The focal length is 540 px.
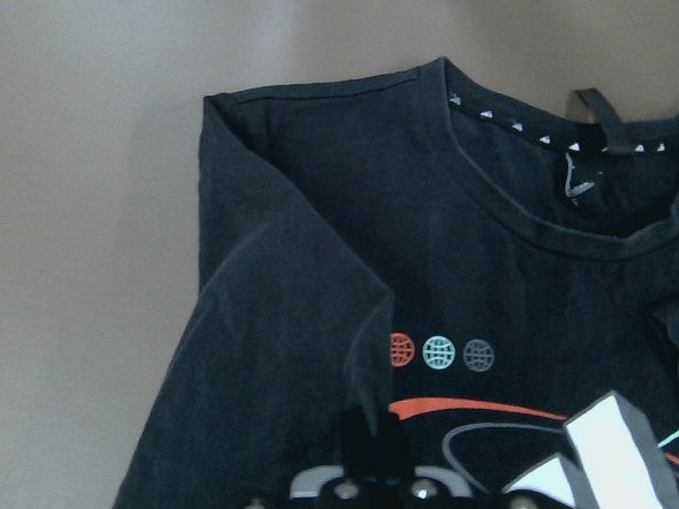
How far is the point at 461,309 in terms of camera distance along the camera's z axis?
0.313 metres

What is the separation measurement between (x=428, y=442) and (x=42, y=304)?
0.699 feet

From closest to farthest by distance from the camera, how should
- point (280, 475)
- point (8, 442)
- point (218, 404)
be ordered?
point (280, 475)
point (218, 404)
point (8, 442)

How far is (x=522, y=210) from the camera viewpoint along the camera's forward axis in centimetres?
32.6

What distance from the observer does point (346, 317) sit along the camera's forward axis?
0.669 feet

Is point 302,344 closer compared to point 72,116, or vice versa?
point 302,344

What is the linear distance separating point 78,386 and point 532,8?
369 millimetres

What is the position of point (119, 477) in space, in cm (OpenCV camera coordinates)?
(-10.0, 10.2, 24.3)

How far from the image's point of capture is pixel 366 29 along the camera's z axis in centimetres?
34.7

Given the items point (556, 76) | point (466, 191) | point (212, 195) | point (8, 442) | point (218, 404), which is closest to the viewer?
point (218, 404)

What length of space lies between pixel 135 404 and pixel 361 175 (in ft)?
0.570

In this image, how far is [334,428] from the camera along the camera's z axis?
17.6 centimetres

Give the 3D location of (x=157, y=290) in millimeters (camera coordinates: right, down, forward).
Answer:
(-93, 18, 271)

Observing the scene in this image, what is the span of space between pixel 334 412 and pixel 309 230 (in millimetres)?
81

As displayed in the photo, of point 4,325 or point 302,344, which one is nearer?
point 302,344

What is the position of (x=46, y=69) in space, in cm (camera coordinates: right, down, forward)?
(-16.7, -10.6, 30.1)

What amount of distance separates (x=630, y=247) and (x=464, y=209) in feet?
0.346

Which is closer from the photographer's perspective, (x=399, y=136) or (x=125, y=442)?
(x=125, y=442)

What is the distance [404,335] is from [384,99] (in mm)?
145

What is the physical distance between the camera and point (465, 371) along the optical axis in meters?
0.308

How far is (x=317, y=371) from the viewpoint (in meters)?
0.194

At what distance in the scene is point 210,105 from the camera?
30.7 centimetres

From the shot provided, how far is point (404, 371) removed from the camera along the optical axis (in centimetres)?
30.4
